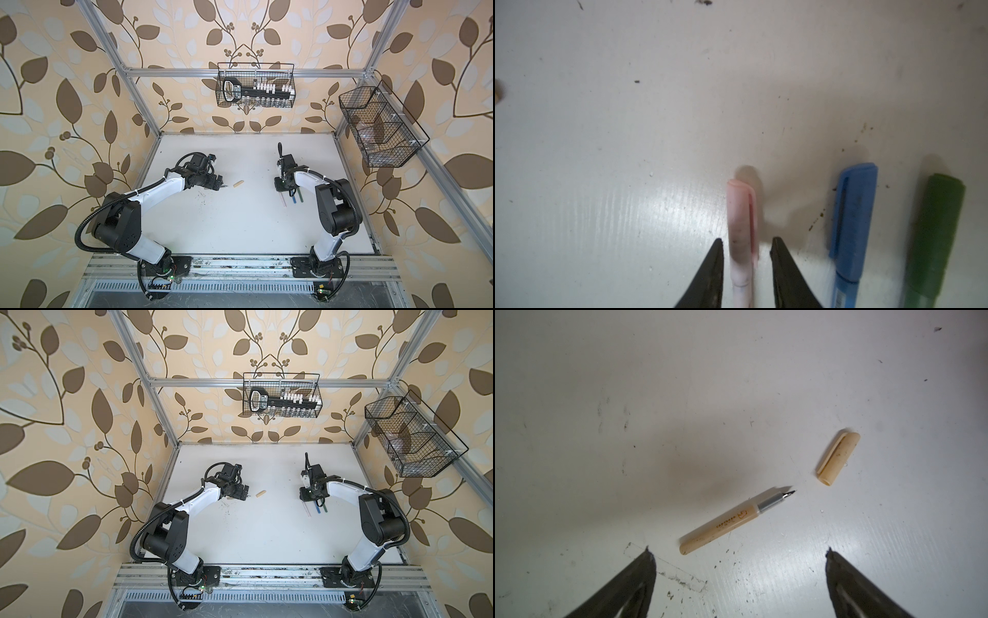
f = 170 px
The tan pen @ [725, 524] sits 164 millimetres from the camera.
From where the picture was taken, point [877, 444] is about 184 millimetres away.
Point [656, 595] lies at roughly 166 millimetres from the camera.
Between point [877, 444] and the tan pen @ [725, 524], the distance is 178 millimetres.
Going straight from point [871, 511] to point [656, 595] covers 232 millimetres.
